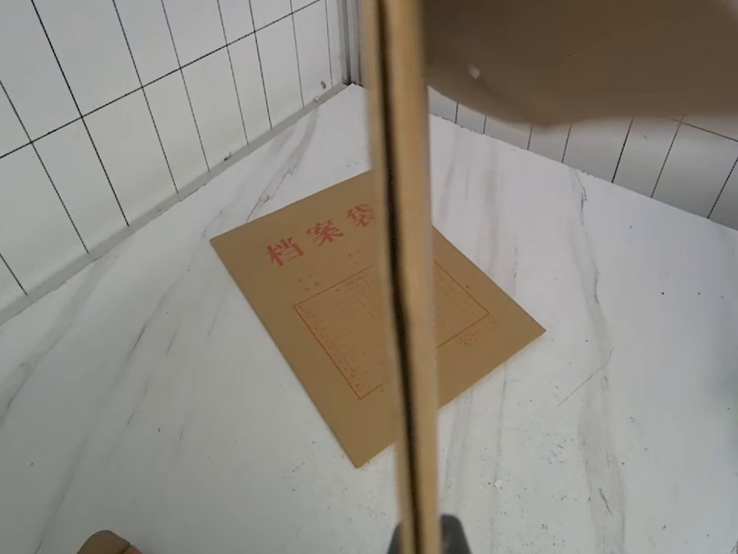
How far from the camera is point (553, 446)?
485mm

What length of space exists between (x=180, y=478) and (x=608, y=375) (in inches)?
16.01

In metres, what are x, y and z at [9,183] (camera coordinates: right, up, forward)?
(-0.367, 0.092, 0.574)

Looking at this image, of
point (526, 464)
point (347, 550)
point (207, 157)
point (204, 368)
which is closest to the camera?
point (347, 550)

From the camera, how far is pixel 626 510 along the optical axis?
449 millimetres

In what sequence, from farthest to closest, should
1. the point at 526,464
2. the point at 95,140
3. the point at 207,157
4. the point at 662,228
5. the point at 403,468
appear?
the point at 207,157, the point at 662,228, the point at 95,140, the point at 526,464, the point at 403,468

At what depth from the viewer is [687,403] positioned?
0.51 m

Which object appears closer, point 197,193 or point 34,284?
point 34,284

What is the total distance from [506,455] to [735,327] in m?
0.31

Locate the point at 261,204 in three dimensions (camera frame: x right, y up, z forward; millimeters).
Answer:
(-136, 90, 700)

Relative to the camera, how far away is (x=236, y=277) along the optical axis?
2.014ft

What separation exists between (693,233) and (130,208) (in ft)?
2.38

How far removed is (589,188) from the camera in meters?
0.72

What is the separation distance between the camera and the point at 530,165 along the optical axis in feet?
2.49

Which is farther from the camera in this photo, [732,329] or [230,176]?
[230,176]

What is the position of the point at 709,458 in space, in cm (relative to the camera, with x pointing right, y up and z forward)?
(30.9, -15.2, 47.5)

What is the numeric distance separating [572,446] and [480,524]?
4.38 inches

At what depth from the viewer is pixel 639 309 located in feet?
1.92

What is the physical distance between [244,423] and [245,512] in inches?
2.91

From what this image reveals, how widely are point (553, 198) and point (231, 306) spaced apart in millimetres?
437

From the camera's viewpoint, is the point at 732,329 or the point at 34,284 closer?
the point at 732,329

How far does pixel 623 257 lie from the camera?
63.8 centimetres

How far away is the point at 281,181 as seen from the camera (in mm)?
734
